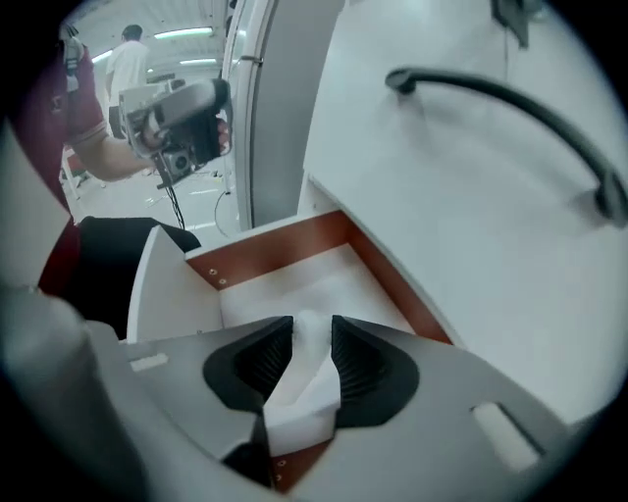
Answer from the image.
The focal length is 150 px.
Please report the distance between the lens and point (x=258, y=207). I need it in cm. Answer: Point (x=258, y=207) sits about 57.1 centimeters away.
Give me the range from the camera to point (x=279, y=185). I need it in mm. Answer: It's roughly 556 millimeters from the lens.
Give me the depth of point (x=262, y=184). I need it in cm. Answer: Estimated at 51.4 centimeters.
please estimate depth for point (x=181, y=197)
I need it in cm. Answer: That's 83.5 centimeters.
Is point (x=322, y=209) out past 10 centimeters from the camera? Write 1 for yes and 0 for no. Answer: 1
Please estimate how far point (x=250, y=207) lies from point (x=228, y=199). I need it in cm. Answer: 49.7 centimeters or so.
